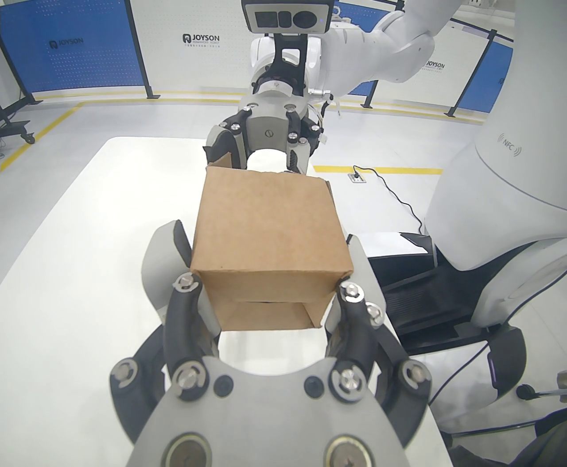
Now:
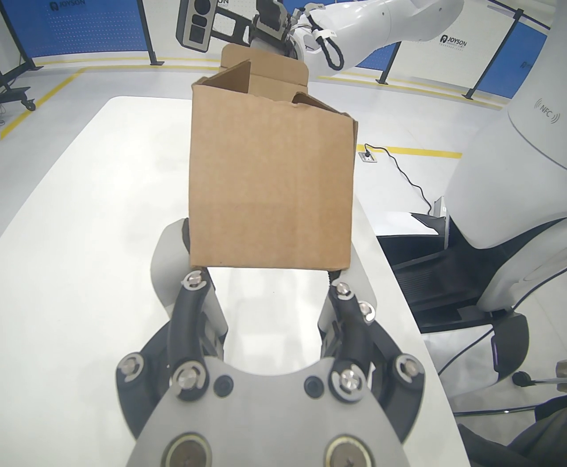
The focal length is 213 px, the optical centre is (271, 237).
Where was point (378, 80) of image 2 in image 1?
[363, 105]
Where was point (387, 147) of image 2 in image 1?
[375, 167]
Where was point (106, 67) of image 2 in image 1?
[104, 101]
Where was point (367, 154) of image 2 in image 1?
[356, 175]
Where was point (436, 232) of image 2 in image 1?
[425, 251]
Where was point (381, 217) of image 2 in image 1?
[371, 238]
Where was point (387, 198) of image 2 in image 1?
[378, 217]
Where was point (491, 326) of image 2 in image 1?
[486, 342]
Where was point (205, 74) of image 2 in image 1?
[200, 105]
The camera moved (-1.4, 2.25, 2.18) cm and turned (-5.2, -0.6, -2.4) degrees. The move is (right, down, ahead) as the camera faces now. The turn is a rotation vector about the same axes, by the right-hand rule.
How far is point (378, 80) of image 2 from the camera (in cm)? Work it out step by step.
Same point in image 1: (363, 105)
Lens distortion: too large to triangulate
Depth by eye ~ 282.9 cm
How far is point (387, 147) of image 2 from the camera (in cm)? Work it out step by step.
Same point in image 1: (375, 167)
Lens distortion: small
With the camera's turn undone = (375, 167) rotated by (5.2, 0.6, 2.4) degrees = (385, 149)
Disparity in x = 385 - 387 = -2 px, too small to triangulate
Depth by eye ~ 178.6 cm
